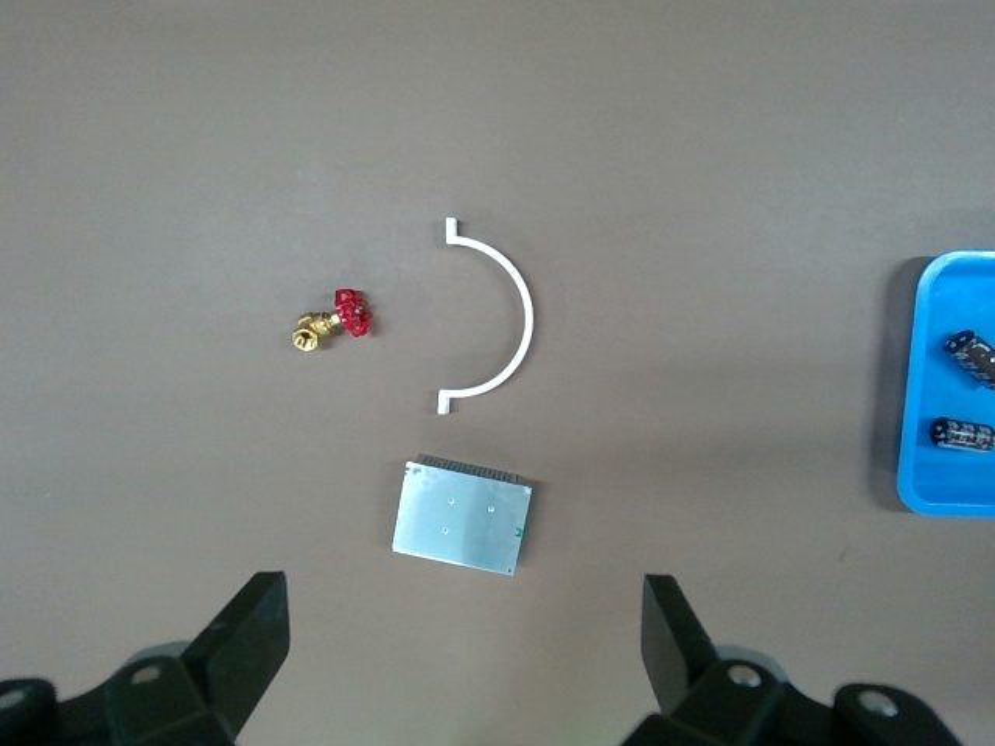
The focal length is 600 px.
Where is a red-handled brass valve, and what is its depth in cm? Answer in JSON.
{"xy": [350, 314], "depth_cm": 58.9}
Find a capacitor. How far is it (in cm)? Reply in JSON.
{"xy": [952, 434], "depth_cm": 59.8}
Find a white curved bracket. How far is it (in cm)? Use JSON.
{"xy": [454, 240], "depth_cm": 60.0}
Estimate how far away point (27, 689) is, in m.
0.099
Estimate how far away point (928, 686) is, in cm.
65.6
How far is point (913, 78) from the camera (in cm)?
57.8
